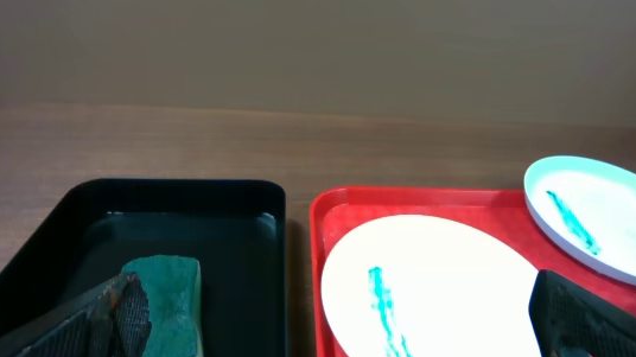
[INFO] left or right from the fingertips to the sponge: Left
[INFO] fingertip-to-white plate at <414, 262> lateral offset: 6.6 cm right
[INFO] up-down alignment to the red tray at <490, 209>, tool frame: 16.8 cm down
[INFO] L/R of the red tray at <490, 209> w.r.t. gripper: Right
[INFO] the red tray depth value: 42.6 cm
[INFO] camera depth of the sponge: 27.0 cm
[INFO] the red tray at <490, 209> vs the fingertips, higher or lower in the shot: Higher
